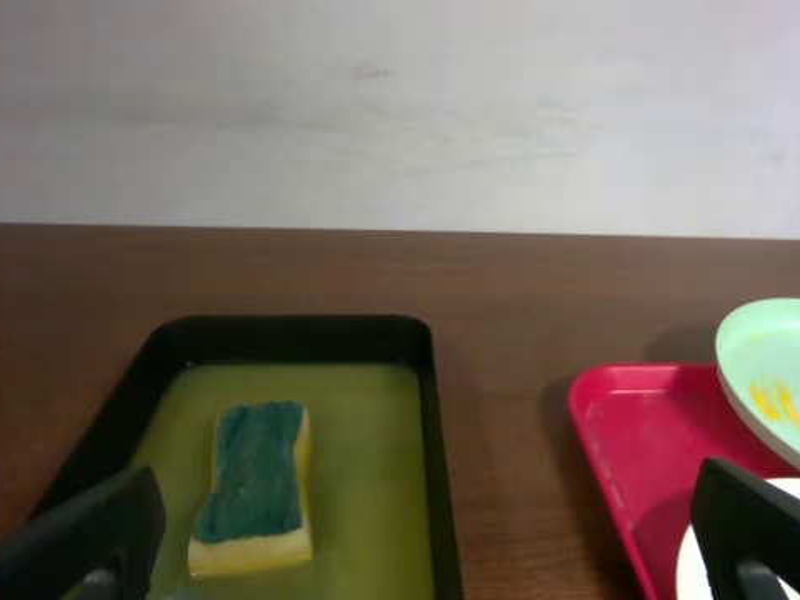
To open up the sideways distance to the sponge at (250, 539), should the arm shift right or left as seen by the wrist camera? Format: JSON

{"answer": "right"}

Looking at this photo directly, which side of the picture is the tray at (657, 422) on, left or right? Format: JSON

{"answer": "right"}

